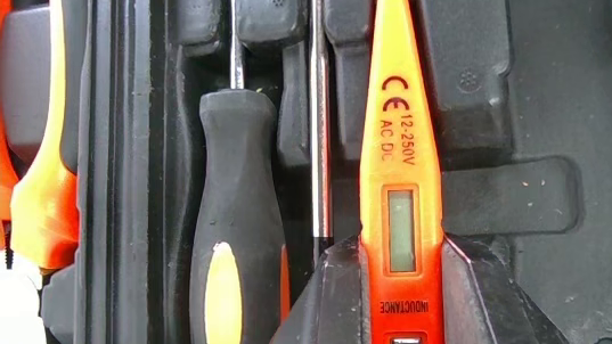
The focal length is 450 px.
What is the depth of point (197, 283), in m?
0.113
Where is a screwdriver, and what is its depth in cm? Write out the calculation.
Location: (239, 279)
Edges: (197, 222), (282, 222)
Size in pixels = 282 − 197 = 85 px
Physical size ≈ 2.1 cm
Depth = focal length × physical size / size in pixels = 450 × 2.1 / 85 = 11.1 cm
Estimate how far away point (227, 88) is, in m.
0.128
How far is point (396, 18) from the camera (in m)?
0.098
